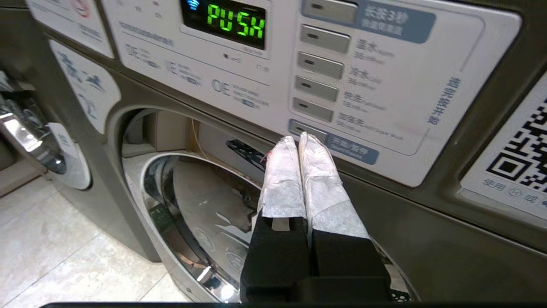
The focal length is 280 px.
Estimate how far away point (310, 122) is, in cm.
19.4
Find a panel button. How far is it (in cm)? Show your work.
Position in the image: (318, 89)
Opposite edges: (295, 81), (336, 95)
Size in the image = √((336 − 295)² + (95 − 81)²) = 43 px
True size ≈ 2.9 cm
Distance = focal length × true size ÷ size in the image = 280 × 2.9 ÷ 43 = 18.9 cm
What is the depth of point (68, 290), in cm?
93.8
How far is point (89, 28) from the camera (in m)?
0.27
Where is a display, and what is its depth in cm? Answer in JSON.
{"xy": [227, 18], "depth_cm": 17.6}
